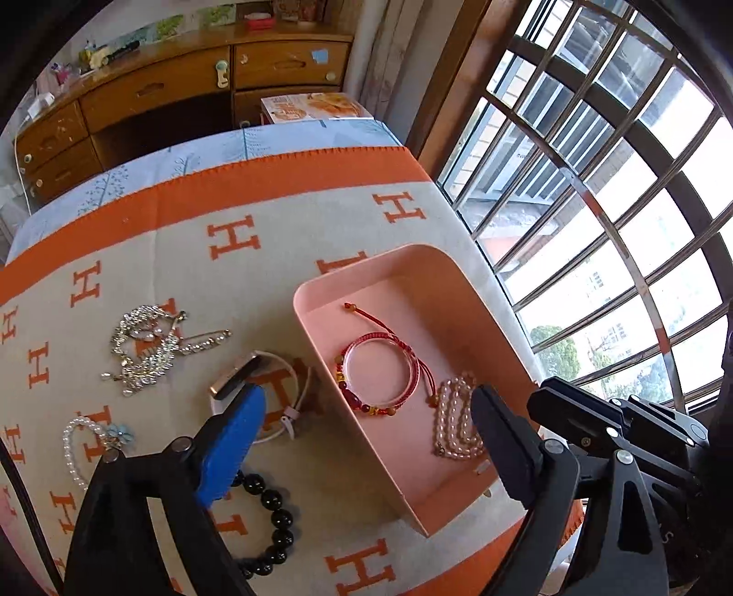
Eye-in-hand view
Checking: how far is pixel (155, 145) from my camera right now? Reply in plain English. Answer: 0.594 metres.
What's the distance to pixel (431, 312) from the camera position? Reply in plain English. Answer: Roughly 0.238 metres from the viewpoint.
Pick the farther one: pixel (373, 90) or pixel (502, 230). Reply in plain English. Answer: My answer is pixel (502, 230).
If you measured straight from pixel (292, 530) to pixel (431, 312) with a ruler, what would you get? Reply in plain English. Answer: ~0.206 metres
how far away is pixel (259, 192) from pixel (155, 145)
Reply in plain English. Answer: ~0.768 metres
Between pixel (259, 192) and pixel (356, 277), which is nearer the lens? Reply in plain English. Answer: pixel (356, 277)
